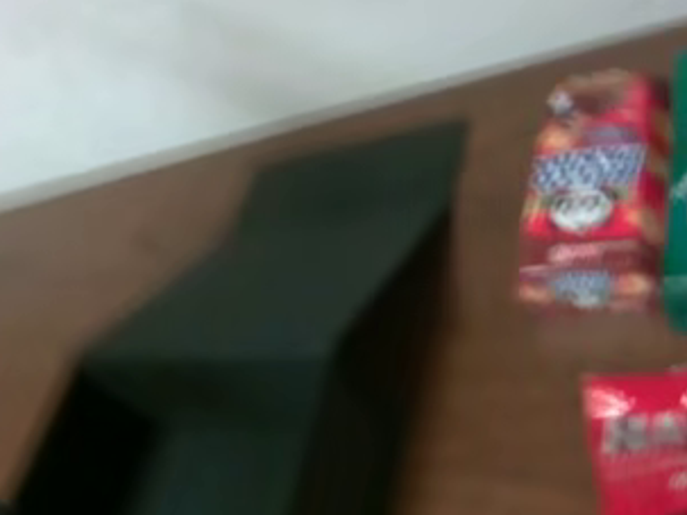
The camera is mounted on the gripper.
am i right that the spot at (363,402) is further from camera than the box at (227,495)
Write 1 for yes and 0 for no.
0
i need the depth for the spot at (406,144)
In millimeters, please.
535 millimeters.
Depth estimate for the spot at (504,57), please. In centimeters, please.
53.9 centimeters.
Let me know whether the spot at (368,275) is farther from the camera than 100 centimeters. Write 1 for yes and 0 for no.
0
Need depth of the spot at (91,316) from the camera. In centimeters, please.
60.4 centimeters.
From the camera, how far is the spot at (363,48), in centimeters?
56.9 centimeters.
